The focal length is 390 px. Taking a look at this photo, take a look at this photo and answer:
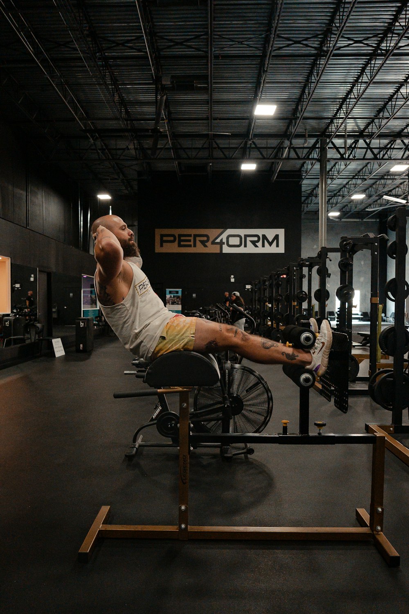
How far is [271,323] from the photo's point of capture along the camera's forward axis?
9.62 meters

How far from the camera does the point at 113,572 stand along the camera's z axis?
65.1 inches

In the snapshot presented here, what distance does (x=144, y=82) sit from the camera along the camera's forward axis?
843cm

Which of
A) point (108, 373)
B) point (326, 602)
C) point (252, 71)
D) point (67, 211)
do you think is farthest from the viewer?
point (67, 211)

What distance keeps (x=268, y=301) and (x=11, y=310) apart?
6.09 metres

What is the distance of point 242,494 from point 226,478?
9.3 inches

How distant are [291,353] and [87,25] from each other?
721 centimetres

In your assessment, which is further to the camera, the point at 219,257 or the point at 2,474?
the point at 219,257

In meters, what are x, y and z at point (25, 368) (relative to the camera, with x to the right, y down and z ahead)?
(-3.21, 1.10, 7.06)

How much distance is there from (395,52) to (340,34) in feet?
5.32

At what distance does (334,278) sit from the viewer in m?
20.6

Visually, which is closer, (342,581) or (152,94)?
(342,581)

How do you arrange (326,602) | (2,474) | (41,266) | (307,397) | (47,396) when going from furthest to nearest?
(41,266) > (47,396) > (2,474) > (307,397) > (326,602)

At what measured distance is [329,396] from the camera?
2146 millimetres

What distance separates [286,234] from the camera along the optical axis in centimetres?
1378

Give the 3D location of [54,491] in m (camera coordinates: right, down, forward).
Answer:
(-0.90, 1.11, 2.37)

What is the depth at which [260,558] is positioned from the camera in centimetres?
175

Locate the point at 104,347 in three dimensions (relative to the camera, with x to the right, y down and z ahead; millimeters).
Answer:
(-2582, 1047, 10125)

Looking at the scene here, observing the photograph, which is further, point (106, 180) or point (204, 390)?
point (106, 180)

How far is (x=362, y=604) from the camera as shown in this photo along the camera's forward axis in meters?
1.49

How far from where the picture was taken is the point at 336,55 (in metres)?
7.38

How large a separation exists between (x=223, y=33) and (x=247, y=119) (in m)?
3.26

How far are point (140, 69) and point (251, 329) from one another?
24.2 ft
